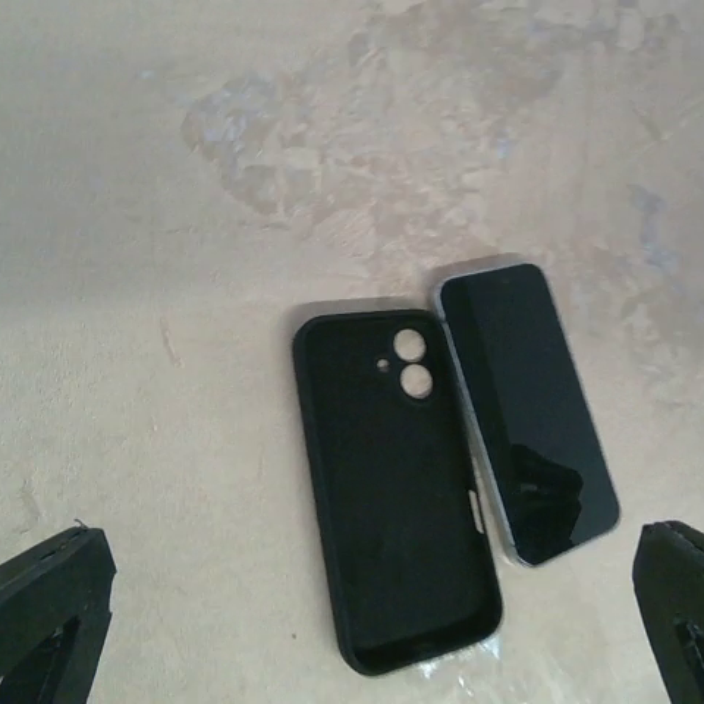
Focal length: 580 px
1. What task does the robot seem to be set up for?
Putting a phone into its case
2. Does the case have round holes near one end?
Yes, it does.
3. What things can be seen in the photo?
A phone, an empty black phone case and the two gripper fingers are in view on a pale, worn surface.
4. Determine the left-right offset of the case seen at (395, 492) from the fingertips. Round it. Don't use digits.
right by one centimetre
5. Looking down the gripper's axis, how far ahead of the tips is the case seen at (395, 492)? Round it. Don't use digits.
thirteen centimetres
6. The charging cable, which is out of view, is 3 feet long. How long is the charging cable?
The charging cable is 3 feet long.
